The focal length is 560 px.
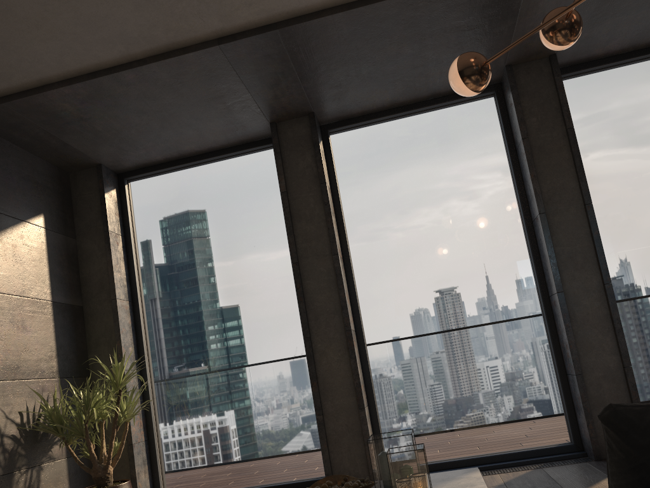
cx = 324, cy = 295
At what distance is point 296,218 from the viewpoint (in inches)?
178

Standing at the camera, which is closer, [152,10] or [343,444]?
[152,10]

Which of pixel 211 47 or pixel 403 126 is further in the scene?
pixel 403 126

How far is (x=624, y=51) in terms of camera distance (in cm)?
443

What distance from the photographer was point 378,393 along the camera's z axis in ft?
14.8

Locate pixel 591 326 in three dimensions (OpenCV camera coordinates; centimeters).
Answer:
(193, 22, 404)

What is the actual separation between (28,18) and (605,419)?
3512 mm

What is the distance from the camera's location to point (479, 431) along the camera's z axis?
171 inches

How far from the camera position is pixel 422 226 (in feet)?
15.1

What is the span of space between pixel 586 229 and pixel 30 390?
164 inches

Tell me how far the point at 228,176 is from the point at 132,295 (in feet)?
4.42

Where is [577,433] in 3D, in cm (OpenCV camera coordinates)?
(189, 103, 419)

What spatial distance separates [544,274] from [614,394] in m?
1.01

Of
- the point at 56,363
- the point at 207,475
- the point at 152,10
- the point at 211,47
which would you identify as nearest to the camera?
the point at 152,10

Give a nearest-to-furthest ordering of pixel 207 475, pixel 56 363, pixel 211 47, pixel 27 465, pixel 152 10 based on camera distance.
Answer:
pixel 152 10, pixel 211 47, pixel 27 465, pixel 56 363, pixel 207 475

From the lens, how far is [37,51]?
3356mm

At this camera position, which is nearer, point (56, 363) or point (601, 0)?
point (601, 0)

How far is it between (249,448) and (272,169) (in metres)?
2.40

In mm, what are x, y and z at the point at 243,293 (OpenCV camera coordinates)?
(-701, -13, 4820)

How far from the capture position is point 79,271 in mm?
4827

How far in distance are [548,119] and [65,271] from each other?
13.2 feet

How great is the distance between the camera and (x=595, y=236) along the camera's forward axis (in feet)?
13.4

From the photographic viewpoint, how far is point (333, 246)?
174 inches
